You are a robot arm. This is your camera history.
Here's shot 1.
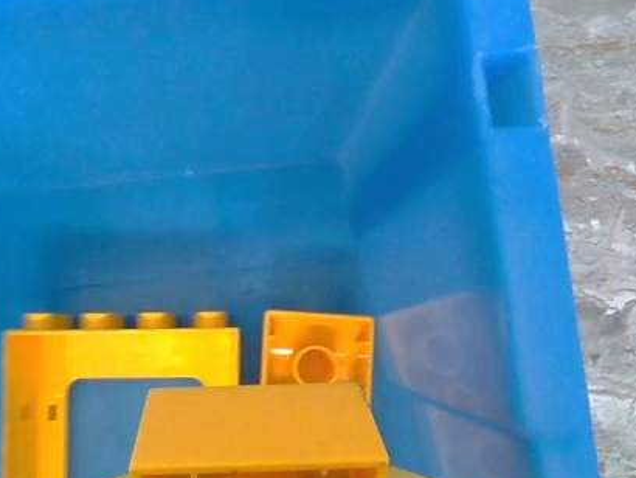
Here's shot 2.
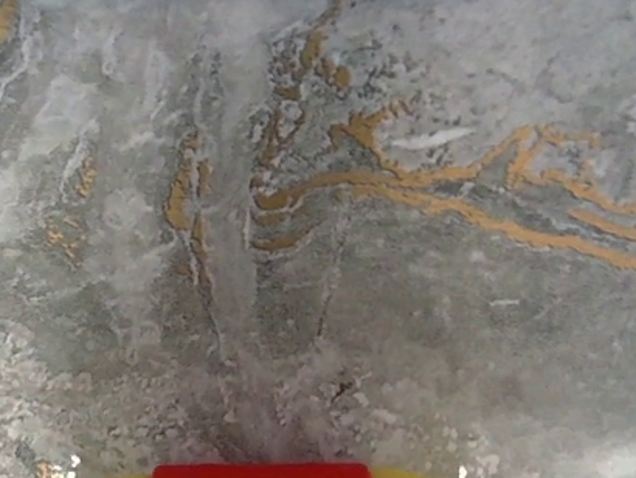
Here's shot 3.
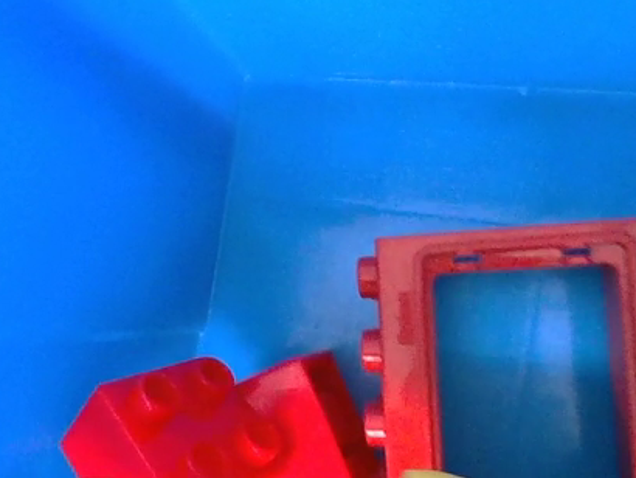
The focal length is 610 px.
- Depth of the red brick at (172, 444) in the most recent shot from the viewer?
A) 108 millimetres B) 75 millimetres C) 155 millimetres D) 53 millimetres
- A)
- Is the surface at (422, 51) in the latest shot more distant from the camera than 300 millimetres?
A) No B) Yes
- A)
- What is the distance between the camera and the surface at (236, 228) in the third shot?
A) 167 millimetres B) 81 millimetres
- A)
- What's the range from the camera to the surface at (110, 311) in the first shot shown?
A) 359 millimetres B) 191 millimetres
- B)
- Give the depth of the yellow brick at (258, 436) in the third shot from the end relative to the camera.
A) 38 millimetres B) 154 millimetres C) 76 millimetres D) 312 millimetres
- C)
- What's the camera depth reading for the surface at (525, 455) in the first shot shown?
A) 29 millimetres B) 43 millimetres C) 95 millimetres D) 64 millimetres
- C)
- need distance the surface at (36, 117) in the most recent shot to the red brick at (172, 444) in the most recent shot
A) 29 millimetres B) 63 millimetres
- B)
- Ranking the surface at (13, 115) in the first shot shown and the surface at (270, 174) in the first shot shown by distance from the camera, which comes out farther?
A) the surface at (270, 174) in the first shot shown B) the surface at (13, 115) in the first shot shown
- A)
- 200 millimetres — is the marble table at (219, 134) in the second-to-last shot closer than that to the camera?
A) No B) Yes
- B)
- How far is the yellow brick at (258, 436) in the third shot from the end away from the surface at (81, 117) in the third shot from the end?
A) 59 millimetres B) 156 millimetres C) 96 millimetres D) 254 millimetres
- C)
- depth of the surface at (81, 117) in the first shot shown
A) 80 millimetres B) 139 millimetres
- B)
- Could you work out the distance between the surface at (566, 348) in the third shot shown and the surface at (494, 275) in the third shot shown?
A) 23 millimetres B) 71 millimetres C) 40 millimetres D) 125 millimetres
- A)
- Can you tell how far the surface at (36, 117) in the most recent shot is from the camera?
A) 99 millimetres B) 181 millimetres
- A)
